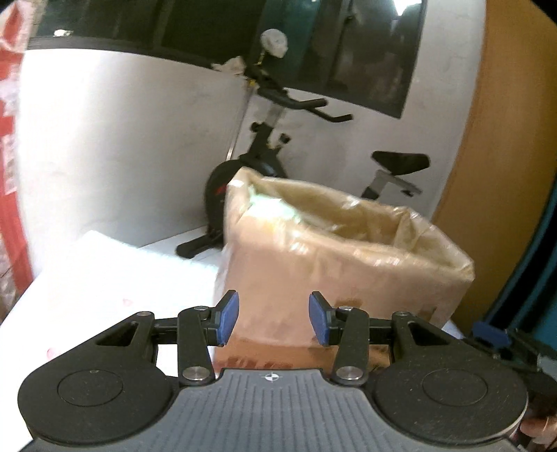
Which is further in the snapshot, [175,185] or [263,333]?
[175,185]

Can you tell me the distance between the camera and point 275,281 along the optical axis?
0.745 feet

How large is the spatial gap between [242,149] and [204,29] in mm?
784

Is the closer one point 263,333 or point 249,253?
point 249,253

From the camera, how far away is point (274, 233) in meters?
0.212

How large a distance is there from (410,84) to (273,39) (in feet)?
2.805

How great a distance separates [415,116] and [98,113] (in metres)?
1.395

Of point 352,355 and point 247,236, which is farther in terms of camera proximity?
point 247,236

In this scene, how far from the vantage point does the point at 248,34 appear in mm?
1310

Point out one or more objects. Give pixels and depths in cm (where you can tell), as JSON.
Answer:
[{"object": "white table", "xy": [104, 278], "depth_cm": 39.6}, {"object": "exercise bike", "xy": [265, 146], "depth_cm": 117.6}, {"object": "wooden panel", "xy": [505, 139]}, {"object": "open cardboard box", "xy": [334, 257], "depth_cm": 21.7}]

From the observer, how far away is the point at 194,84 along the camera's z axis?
1110mm

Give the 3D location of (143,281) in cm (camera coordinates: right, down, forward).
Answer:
(-23.9, 8.5, 42.9)

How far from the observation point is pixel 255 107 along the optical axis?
1452 millimetres

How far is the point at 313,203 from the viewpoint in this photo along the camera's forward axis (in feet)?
1.316

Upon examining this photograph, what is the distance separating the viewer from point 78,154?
2.577 feet

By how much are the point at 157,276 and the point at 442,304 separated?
46.1 centimetres

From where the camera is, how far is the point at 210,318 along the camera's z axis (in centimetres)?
10.1

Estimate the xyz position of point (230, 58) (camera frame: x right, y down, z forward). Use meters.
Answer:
(-0.268, -1.059, 1.301)
